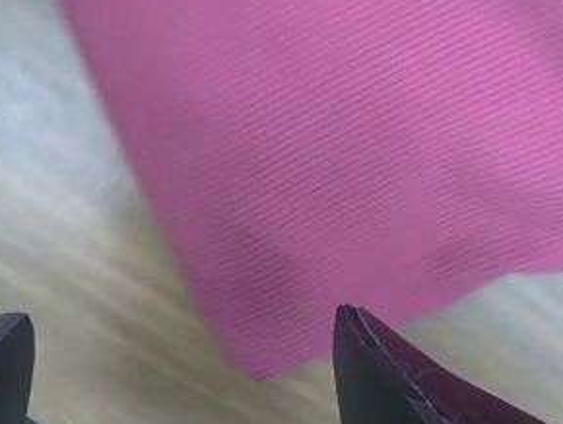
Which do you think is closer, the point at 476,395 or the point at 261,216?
the point at 476,395

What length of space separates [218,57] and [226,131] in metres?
0.018

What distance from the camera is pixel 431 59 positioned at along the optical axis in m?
0.181

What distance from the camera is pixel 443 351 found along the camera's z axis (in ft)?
0.658

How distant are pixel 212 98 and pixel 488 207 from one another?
0.072 metres

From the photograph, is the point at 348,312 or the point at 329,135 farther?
the point at 329,135

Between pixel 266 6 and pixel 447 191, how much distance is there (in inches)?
2.43

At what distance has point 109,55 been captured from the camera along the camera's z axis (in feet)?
0.598

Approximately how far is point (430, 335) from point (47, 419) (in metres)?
0.104

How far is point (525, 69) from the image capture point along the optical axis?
6.98 inches

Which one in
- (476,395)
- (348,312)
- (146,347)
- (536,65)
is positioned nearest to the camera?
(476,395)

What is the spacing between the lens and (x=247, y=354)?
198 mm

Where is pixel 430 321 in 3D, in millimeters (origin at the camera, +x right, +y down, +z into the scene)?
(37, 28, 199)

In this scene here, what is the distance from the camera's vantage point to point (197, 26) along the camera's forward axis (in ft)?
0.595

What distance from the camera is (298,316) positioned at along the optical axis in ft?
0.647

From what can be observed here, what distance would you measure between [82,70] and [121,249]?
1.78 inches

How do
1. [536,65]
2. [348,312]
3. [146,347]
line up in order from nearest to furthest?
[348,312], [536,65], [146,347]

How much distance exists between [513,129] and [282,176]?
54 millimetres

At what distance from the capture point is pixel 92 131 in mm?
186

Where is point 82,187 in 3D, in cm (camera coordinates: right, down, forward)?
(-5.0, -0.6, 18.9)

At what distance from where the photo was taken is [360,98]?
185 millimetres

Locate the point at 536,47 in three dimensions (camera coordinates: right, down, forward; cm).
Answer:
(5.6, -3.6, 17.6)
